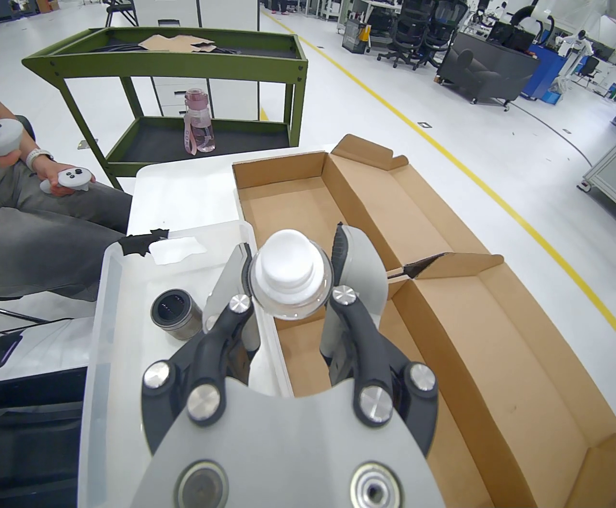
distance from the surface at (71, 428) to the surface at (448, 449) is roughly 76 centimeters
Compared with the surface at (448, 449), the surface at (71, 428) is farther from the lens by 20 centimeters.
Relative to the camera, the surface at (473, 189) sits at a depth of 164 centimeters.
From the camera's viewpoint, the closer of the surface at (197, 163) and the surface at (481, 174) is the surface at (197, 163).
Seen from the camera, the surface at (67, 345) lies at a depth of 51 centimeters.
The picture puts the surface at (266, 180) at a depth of 52 centimeters.
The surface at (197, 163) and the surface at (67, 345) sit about 54 centimeters from each other.
